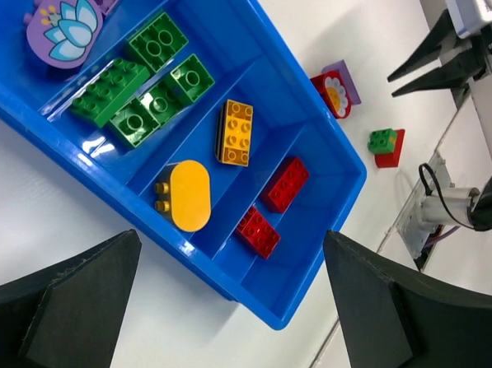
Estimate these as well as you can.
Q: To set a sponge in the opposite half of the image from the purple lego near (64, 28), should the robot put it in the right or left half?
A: right
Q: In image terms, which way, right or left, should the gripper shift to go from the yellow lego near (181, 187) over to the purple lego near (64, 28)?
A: left
